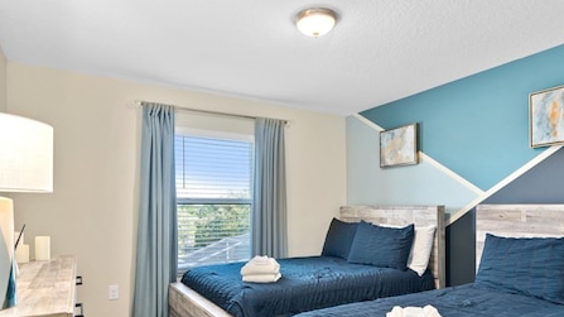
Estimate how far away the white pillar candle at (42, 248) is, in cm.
254.7
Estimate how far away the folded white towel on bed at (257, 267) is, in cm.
279.3
